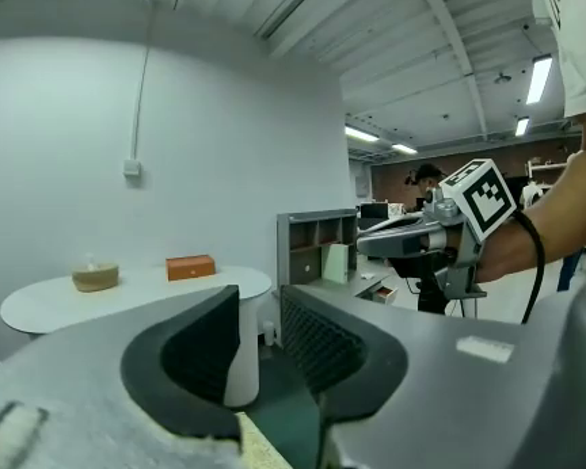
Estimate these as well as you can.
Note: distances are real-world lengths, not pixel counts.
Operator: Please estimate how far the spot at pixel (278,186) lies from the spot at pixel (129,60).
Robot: 138.4 cm
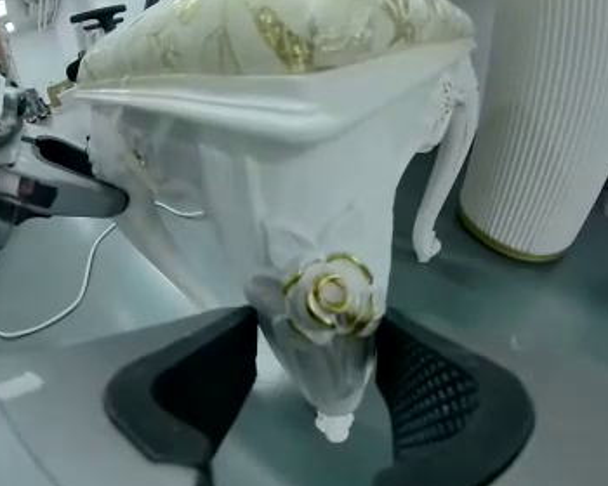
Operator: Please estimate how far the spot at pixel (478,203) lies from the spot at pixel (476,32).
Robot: 55.4 cm
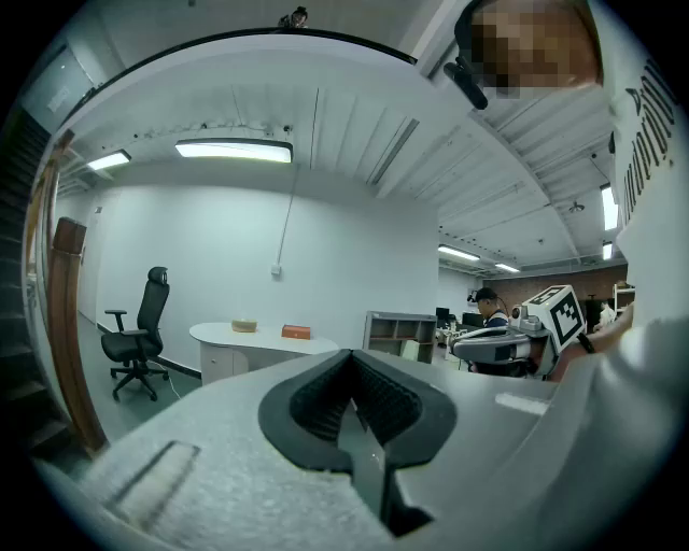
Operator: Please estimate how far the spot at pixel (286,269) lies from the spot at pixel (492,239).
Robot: 388.3 cm
